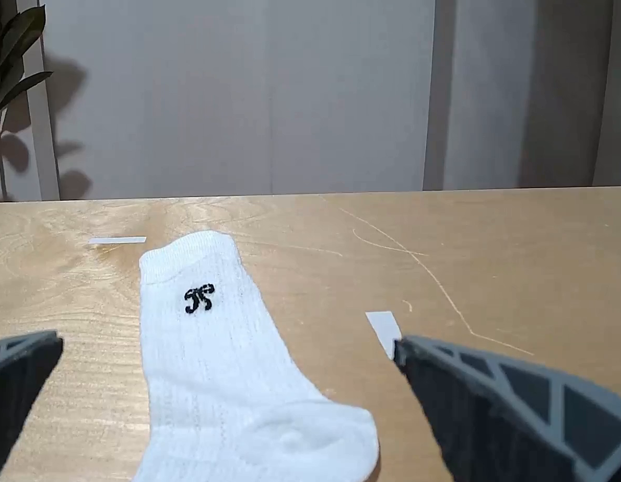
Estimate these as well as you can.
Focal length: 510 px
Operator: distance camera point (270,160)
Tell me briefly.
Robot: About 1.82 m from the camera.
Operator: Which is at a greater distance from the camera, point (345,191) or point (355,448)? Tell me briefly.
Robot: It's point (345,191).
Operator: Depth ordering question: point (424,116) in front of point (336,259) relative to the camera? Answer yes or no.
Robot: No.
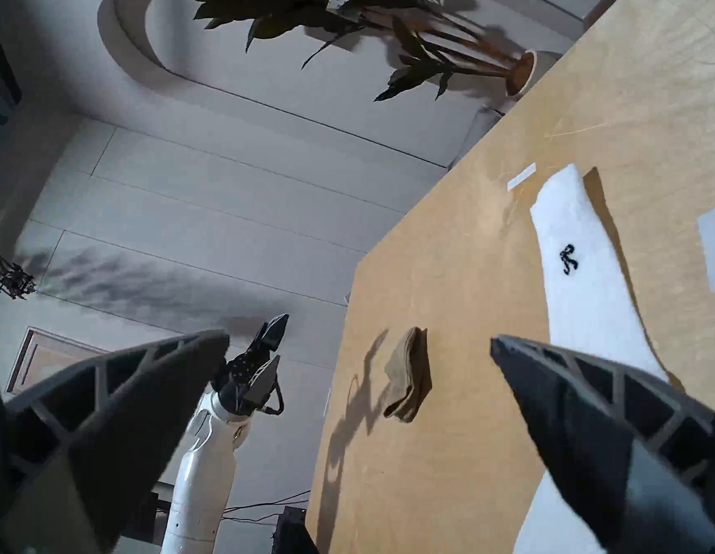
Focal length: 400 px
Operator: distance camera point (135,412)
Tell me briefly.
Robot: About 0.07 m from the camera.
Operator: Which is at a greater distance from the camera, point (328,374) or point (444,241)? Tell me briefly.
Robot: It's point (328,374).
Operator: Depth ordering question: point (352,45) in front of point (250,501) relative to the camera? Answer yes or no.
Robot: Yes.
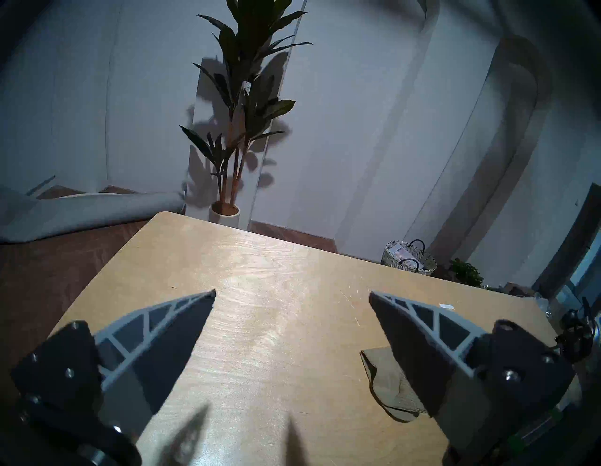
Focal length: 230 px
Operator: distance camera point (213,258)
Tell me briefly.
Robot: About 0.41 m from the camera.
Operator: Which is at a greater distance from the camera, point (105,260) or point (368,102)? Tell me briefly.
Robot: It's point (368,102).
Operator: Depth ordering question: point (286,284) in front of point (289,85) relative to the camera? Answer yes or no.
Robot: Yes.
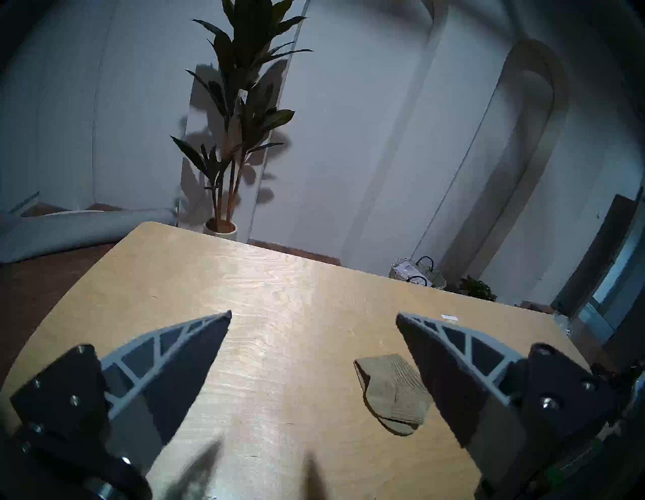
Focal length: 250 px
Operator: distance camera point (399,191)
Tell me briefly.
Robot: About 1.71 m from the camera.
Operator: Which is at a greater distance from the camera, point (269,32) or point (308,126)? Tell me briefly.
Robot: It's point (308,126).
Operator: Depth ordering question: point (487,253) in front of point (465,64) relative to the camera? Answer yes or no.
Robot: No.
